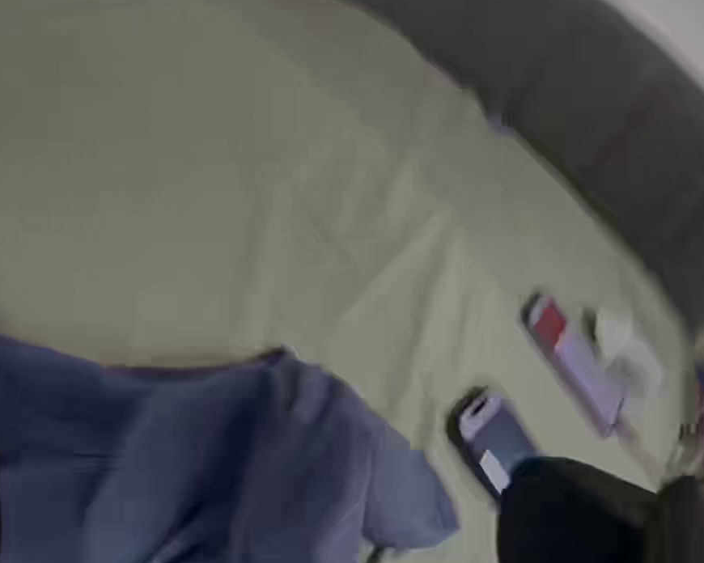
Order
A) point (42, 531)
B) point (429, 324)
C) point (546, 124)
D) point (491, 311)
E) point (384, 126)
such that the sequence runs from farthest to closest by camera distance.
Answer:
point (546, 124)
point (384, 126)
point (491, 311)
point (429, 324)
point (42, 531)

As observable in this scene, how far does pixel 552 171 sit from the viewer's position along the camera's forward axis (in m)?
0.629

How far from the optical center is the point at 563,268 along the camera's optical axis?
0.500 meters

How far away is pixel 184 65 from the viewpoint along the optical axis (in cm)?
39.7

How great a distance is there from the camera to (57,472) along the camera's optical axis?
0.476 ft

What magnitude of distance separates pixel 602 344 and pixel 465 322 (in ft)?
0.703

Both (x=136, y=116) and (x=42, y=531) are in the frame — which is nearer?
(x=42, y=531)

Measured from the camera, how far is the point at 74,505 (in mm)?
141

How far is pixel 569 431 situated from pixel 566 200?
1.141 feet

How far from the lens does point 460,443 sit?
295 millimetres

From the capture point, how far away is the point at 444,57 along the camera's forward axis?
726 mm

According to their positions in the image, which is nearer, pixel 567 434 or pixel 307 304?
pixel 307 304

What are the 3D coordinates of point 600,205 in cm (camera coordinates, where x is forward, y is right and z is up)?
(66.1, 39.5, 10.9)

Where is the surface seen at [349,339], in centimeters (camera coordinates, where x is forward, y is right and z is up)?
(29.6, -0.1, -3.7)

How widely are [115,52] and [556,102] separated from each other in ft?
2.057

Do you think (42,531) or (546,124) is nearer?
(42,531)

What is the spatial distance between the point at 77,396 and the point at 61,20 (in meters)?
0.413

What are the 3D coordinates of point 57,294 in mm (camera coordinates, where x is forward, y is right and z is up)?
(206, -153, -9)

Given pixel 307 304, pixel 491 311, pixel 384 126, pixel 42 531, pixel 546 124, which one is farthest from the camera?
pixel 546 124

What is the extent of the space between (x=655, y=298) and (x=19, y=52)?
2.674ft

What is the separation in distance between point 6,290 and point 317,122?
0.328m

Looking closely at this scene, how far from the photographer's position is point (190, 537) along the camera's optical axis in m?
0.165

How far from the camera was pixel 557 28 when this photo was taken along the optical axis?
61.0 cm
